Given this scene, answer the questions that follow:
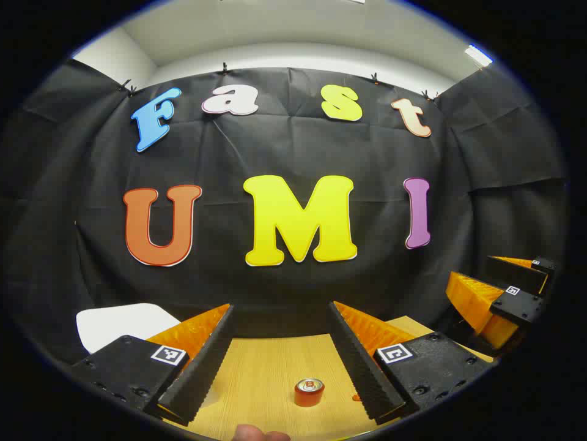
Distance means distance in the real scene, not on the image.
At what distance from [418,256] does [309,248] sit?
0.46m

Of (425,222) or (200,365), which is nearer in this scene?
(200,365)

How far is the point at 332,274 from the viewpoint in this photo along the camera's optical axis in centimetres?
60.3

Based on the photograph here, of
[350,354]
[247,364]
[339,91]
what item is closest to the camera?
[350,354]

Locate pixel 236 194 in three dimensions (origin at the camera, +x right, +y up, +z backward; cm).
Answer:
(-18.3, 9.6, -60.6)

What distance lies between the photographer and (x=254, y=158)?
63.2 centimetres

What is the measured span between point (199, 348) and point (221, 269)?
1.773 ft

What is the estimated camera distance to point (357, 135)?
2.222 ft

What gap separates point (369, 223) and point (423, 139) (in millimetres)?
543

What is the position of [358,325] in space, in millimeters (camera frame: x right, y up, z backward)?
(44, -78, -106)

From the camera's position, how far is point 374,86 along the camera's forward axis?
0.72 metres

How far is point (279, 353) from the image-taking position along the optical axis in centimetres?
51.5

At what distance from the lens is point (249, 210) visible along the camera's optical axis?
60.1 cm

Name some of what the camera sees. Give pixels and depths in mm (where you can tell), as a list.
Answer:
- wooden desktop (262, 368): 429 mm
- bin lid (121, 325)
- orange pop can (310, 391)

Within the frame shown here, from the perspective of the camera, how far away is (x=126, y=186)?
0.56 metres

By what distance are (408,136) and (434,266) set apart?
2.101 feet

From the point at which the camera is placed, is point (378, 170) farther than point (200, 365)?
Yes

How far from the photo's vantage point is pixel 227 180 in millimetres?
612
